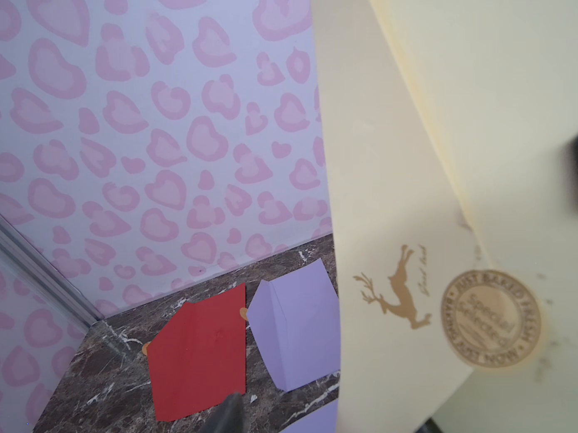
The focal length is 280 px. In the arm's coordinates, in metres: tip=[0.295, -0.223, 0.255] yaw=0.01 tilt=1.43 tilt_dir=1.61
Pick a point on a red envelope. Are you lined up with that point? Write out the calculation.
Red envelope: at (197, 350)
Spot straight below the gripper: below the picture
Offset right in the picture ≈ -0.257 m
Offset up in the picture ≈ 0.241 m
Picture right, in the arm's axes = (cos(yaw), sin(yaw)) = (cos(0.01), sin(0.01)) = (1.000, 0.010)
Picture up, in the arm's axes = (-sin(yaw), cos(yaw)) = (-0.010, 1.000)
Move = offset right × picture right + offset up × picture up = -0.257 × (1.000, 0.010) + 0.241 × (-0.010, 1.000) = (-0.259, 0.238) m
New position = tip + move = (0.295, -0.223) + (-0.259, 0.238) = (0.036, 0.015) m
Distance to move = √((-0.259)² + 0.238²) = 0.352 m
Lined up (within 0.02 m)? 0.352 ≥ 0.02, so no
